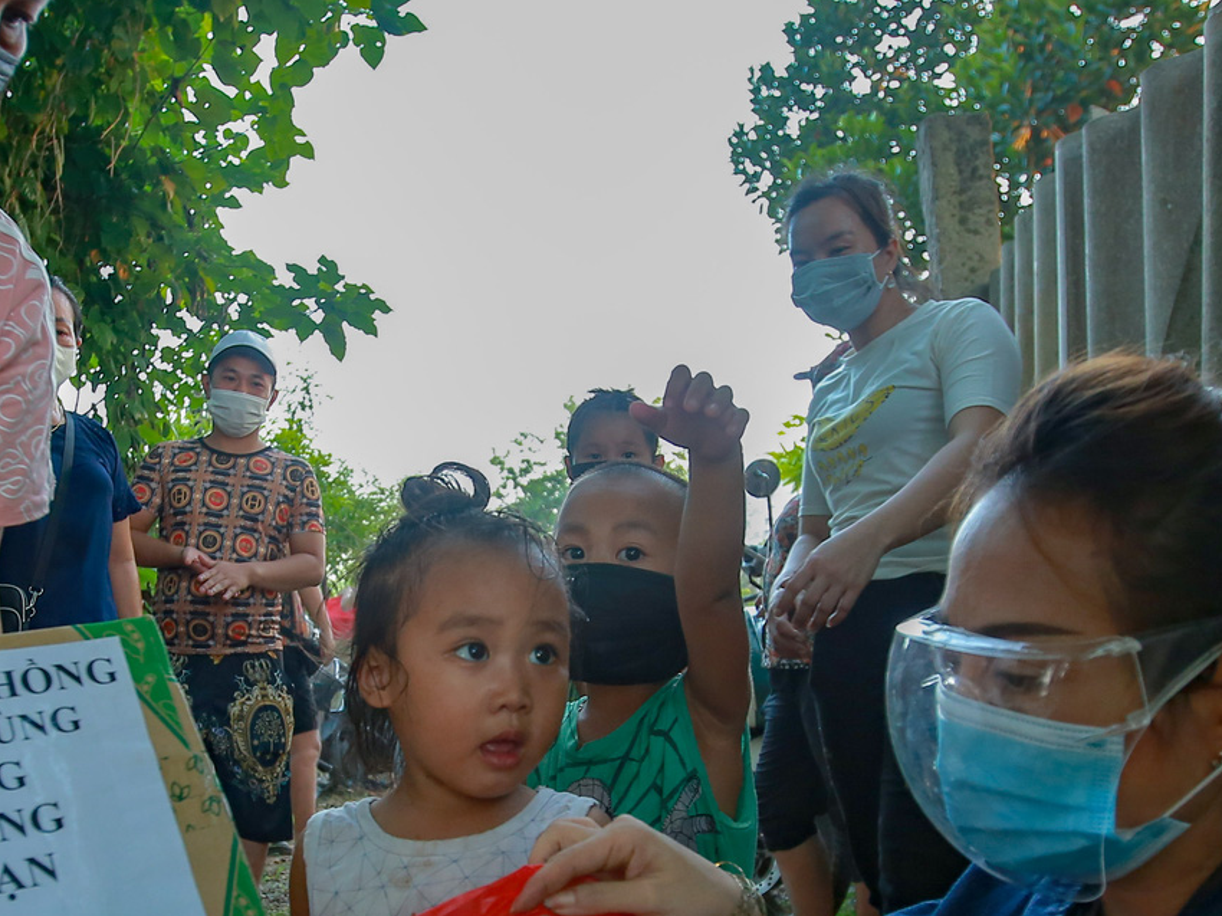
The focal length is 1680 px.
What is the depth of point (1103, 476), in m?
0.946
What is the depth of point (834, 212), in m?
2.313
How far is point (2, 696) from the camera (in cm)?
92.5
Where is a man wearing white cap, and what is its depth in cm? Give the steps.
Position in the image: (233, 578)
Endpoints: (222, 342), (250, 866)
Size in pixels = sqrt((250 - 222)^2 + (866 - 342)^2) = 525 px
Actual size ≈ 97.0 cm
Depth = focal length * actual size / size in pixels = 1680 * 97.0 / 525 = 310.4 cm
